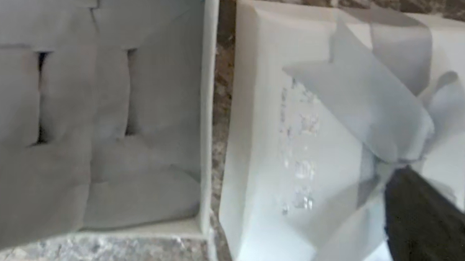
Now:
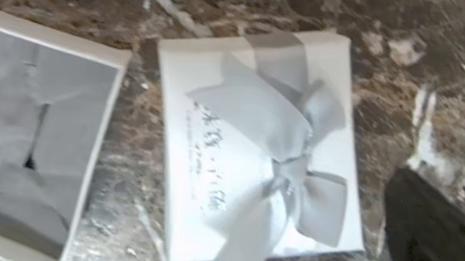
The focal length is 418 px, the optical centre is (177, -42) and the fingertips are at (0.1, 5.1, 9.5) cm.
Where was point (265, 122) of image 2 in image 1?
[373, 113]
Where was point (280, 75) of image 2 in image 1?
[397, 60]
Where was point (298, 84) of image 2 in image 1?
[417, 73]
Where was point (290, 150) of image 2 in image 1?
[406, 151]
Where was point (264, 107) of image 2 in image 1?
[376, 95]
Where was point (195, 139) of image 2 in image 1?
[288, 123]
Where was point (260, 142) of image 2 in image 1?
[362, 135]
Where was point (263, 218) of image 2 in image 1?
[360, 225]
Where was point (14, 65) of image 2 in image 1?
[75, 15]
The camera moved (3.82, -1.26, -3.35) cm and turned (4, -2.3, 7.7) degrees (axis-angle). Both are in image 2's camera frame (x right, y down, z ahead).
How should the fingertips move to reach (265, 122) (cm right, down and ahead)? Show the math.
In image 1: (373, 113)
Lens distortion: small
Without the rotation = (373, 113) rotated by (-4, 2.3, -7.7) degrees = (422, 120)
Shift in x = 422 - 265 = 157 px
Pixels from centre = 422 - 177 = 245 px
Depth = (focal length * move right - pixels from centre * move ahead) / shift = (418 * 3.82 - 245 * (-3.35)) / 157 = (1596.76 - (-820.75)) / 157 = 2417.51 / 157 = 15.4 cm
Right of the camera ≈ 3.2 cm
Down from the camera ≈ 5.6 cm
Offset = (right, down, depth) - fingertips = (3.2, 5.6, 15.4) - (0.1, 5.1, 9.5) = (3.1, 0.5, 5.9) cm
Would the fingertips close on that exact spot? no
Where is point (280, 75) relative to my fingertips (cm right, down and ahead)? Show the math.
In image 1: (397, 60)
Lens distortion: small
Without the rotation = (397, 60) rotated by (-4, 2.3, -7.7) degrees = (437, 61)
Shift in x = 437 - 280 = 157 px
Pixels from centre = 437 - 177 = 260 px
Depth = (focal length * move right - pixels from centre * move ahead) / shift = (418 * 3.82 - 260 * (-3.35)) / 157 = (1596.76 - (-871)) / 157 = 2467.76 / 157 = 15.7 cm
Right of the camera ≈ 3.9 cm
Down from the camera ≈ 4.1 cm
Offset = (right, down, depth) - fingertips = (3.9, 4.1, 15.7) - (0.1, 5.1, 9.5) = (3.8, -1.0, 6.2) cm
Would the fingertips close on that exact spot? no
